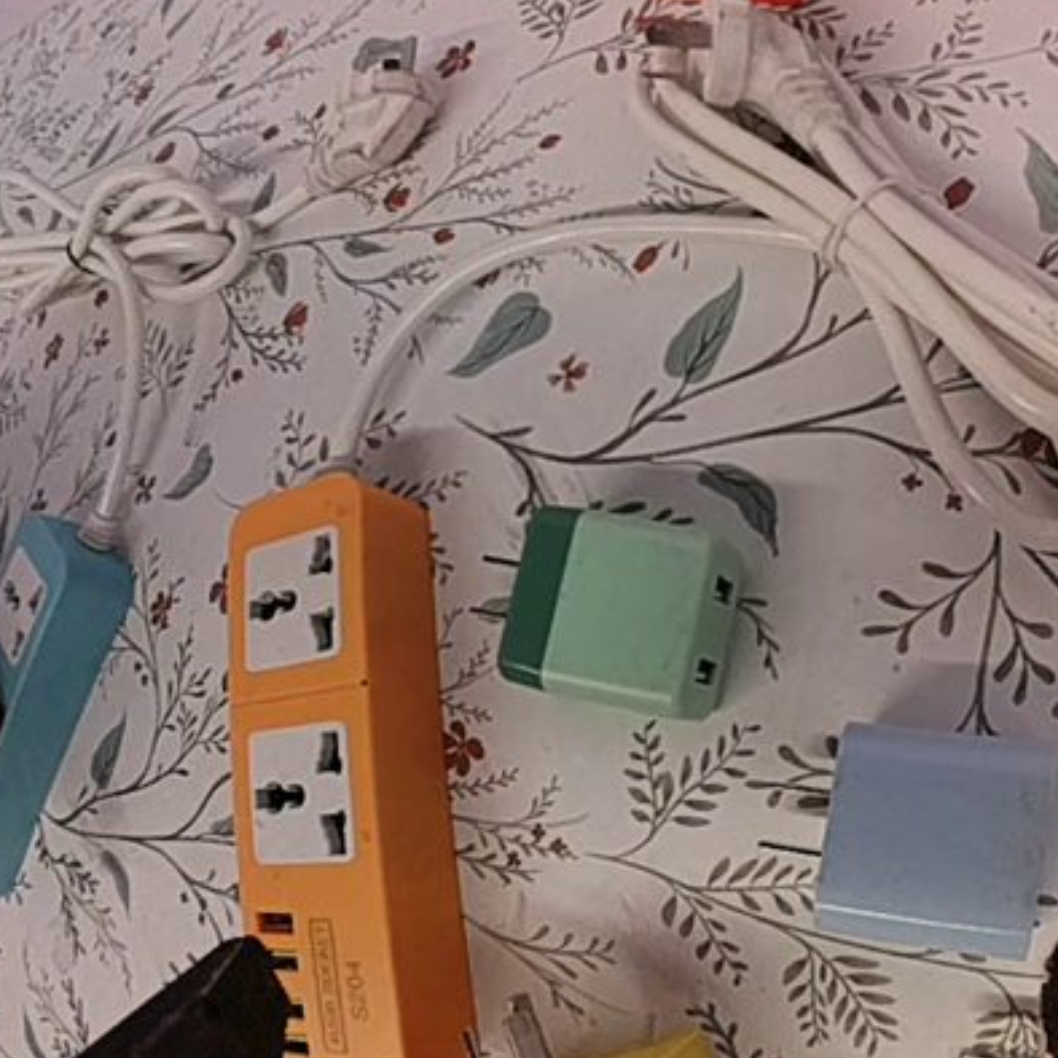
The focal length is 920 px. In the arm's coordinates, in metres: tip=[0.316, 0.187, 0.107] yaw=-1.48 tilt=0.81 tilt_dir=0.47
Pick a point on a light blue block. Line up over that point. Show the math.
Light blue block: pixel (938, 814)
Going straight down, the gripper lands at: (810, 910)
Error right in the image ≈ 0.025 m
Error up in the image ≈ 0.017 m
Image right, in the arm's axes = (cos(yaw), sin(yaw)) = (cos(-1.48), sin(-1.48)) = (0.091, -0.996)
Image up, in the arm's axes = (-sin(yaw), cos(yaw)) = (0.996, 0.091)
Move = error right · image right + error up · image up = 0.025 · (0.091, -0.996) + 0.017 · (0.996, 0.091) = (0.019, -0.023) m
Goal = tip + move = (0.316, 0.187) + (0.019, -0.023) = (0.335, 0.164) m
Distance to move = √(0.019² + (-0.023)²) = 0.030 m
Lined up already (within 0.02 m)? 0.030 ≥ 0.02, so no
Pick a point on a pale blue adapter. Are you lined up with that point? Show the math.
Pale blue adapter: pixel (63, 597)
Going straight down, the gripper lands at: (810, 910)
Error right in the image ≈ -0.247 m
Error up in the image ≈ 0.083 m
Image right, in the arm's axes = (cos(yaw), sin(yaw)) = (cos(-1.48), sin(-1.48)) = (0.091, -0.996)
Image up, in the arm's axes = (-sin(yaw), cos(yaw)) = (0.996, 0.091)
Move = error right · image right + error up · image up = -0.247 · (0.091, -0.996) + 0.083 · (0.996, 0.091) = (0.060, 0.254) m
Goal = tip + move = (0.316, 0.187) + (0.060, 0.254) = (0.376, 0.441) m
Distance to move = √(0.060² + 0.254²) = 0.261 m
Lined up (within 0.02 m)? 0.261 ≥ 0.02, so no
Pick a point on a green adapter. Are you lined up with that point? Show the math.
Green adapter: pixel (624, 605)
Going straight down, the gripper lands at: (810, 910)
Error right in the image ≈ -0.035 m
Error up in the image ≈ 0.062 m
Image right, in the arm's axes = (cos(yaw), sin(yaw)) = (cos(-1.48), sin(-1.48)) = (0.091, -0.996)
Image up, in the arm's axes = (-sin(yaw), cos(yaw)) = (0.996, 0.091)
Move = error right · image right + error up · image up = -0.035 · (0.091, -0.996) + 0.062 · (0.996, 0.091) = (0.059, 0.041) m
Goal = tip + move = (0.316, 0.187) + (0.059, 0.041) = (0.375, 0.228) m
Distance to move = √(0.059² + 0.041²) = 0.072 m
Lined up (within 0.02 m)? 0.072 ≥ 0.02, so no
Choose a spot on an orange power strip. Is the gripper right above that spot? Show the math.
Orange power strip: pixel (347, 868)
Going straight down, the gripper lands at: (810, 910)
Error right in the image ≈ -0.106 m
Error up in the image ≈ 0.006 m
Image right, in the arm's axes = (cos(yaw), sin(yaw)) = (cos(-1.48), sin(-1.48)) = (0.091, -0.996)
Image up, in the arm's axes = (-sin(yaw), cos(yaw)) = (0.996, 0.091)
Move = error right · image right + error up · image up = -0.106 · (0.091, -0.996) + 0.006 · (0.996, 0.091) = (-0.004, 0.106) m
Goal = tip + move = (0.316, 0.187) + (-0.004, 0.106) = (0.312, 0.293) m
Distance to move = √((-0.004)² + 0.106²) = 0.106 m
Lined up (within 0.02 m)? 0.106 ≥ 0.02, so no
